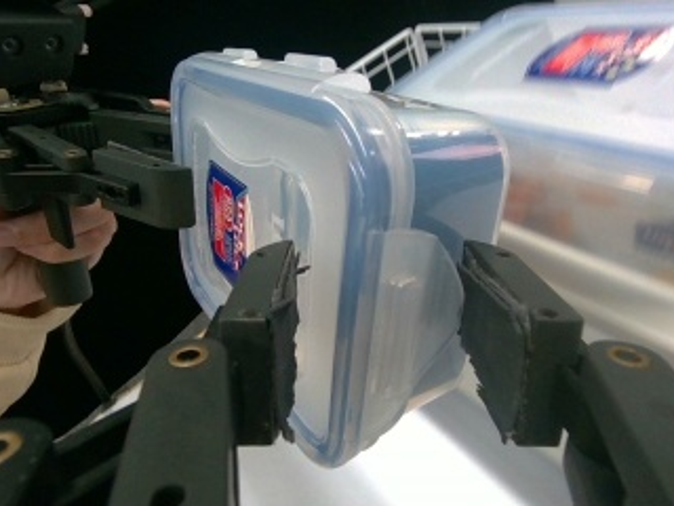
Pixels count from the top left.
Question: Estimate how far from the lens the surface at (236, 213) is. Roughly is fine. Answer in a sentence.
Answer: The depth is 0.16m.

Question: The surface at (70, 47) or the surface at (274, 91): which one is nearer the camera? Tell me briefly.
Answer: The surface at (274, 91).

Question: Depth reading at the surface at (527, 121)? Roughly is fine. Answer in a sentence.
Answer: It's 0.19m away.

Question: Report the depth value at the surface at (557, 26). Roughly is fine. Tell me briefly.
Answer: About 0.24m.

Question: How far does the camera sit from the surface at (552, 163)? Roughly is fine. Answer in a sentence.
Answer: It's about 0.19m away.

Question: So how far away from us is the surface at (148, 205) in this picture? Roughly is fine. Tell me briefly.
Answer: 0.17m, roughly.

